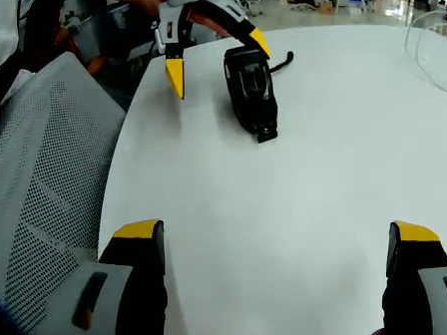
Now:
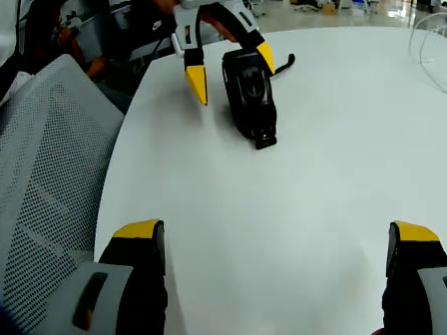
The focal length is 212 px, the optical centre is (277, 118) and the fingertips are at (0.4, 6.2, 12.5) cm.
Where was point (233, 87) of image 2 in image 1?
[235, 82]
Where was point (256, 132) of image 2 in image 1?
[258, 125]
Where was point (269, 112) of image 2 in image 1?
[270, 106]
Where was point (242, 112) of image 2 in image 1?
[244, 106]
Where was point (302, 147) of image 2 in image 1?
[302, 142]
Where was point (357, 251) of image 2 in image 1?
[356, 251]
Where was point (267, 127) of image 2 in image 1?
[268, 121]
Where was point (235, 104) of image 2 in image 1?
[237, 98]
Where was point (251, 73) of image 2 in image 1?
[253, 68]
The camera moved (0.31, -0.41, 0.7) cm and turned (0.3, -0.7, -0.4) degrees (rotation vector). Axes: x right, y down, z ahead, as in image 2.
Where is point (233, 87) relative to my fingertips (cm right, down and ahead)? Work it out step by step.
In image 1: (235, 82)
Lens distortion: small
With the camera's turn undone = (235, 82) rotated by (-0.3, 0.7, 0.4) degrees = (238, 83)
Parallax in x = 238 - 233 = 5 px, too small to triangulate
Depth: about 21.7 cm
Right of the camera = (x - centre x) * depth / focal length = (233 - 277) * 21.7 / 212 = -4.5 cm
Down from the camera = (y - centre y) * depth / focal length = (87 - 118) * 21.7 / 212 = -3.2 cm
Offset = (right, down, depth) - fingertips = (-4.5, -3.2, 21.7) - (0.4, 6.2, 12.5) = (-4.9, -9.4, 9.2) cm
If I closed now, would that point be between the fingertips? no
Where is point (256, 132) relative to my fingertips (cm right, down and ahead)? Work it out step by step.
In image 1: (258, 125)
Lens distortion: small
With the camera's turn undone = (258, 125) rotated by (-0.3, 0.7, 0.4) degrees = (261, 126)
Parallax in y = 126 - 132 = -6 px, too small to triangulate
Depth: about 22.6 cm
Right of the camera = (x - centre x) * depth / focal length = (256 - 277) * 22.6 / 212 = -2.2 cm
Down from the camera = (y - centre y) * depth / focal length = (132 - 118) * 22.6 / 212 = 1.5 cm
Offset = (right, down, depth) - fingertips = (-2.2, 1.5, 22.6) - (0.4, 6.2, 12.5) = (-2.6, -4.7, 10.1) cm
If I closed now, would that point be between the fingertips? no
